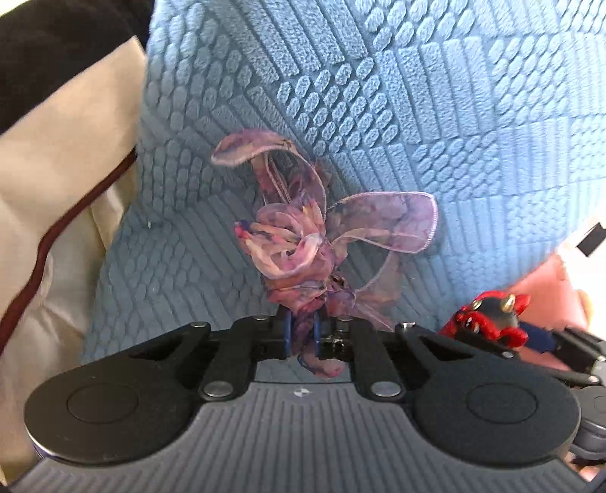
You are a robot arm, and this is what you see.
### Where along the depth axis is pixel column 413, row 17, counting from the camera? Answer in a sentence.
The depth is 0.122 m.

### Give the 3D distance separating pixel column 423, row 437 and pixel column 333, row 303. Answer in a sentence.
I get 0.086 m.

### What depth would a depth sensor at the camera report for pixel column 270, row 405? Answer in a sentence.
It's 0.055 m away.

### Find out if pixel column 540, row 175 is farther than 0.4 m from the camera
No

### Kindly provide the distance between pixel column 413, row 17 and pixel column 190, row 355. Tell me briefly.
Roughly 0.202 m in a straight line.

### What distance separates pixel column 190, row 355 from the camera? Tell me briefly.
Estimated at 0.074 m.

### Could you estimate how far pixel column 423, row 437 is from the camera? Tell me briefly.
Maybe 0.044 m.

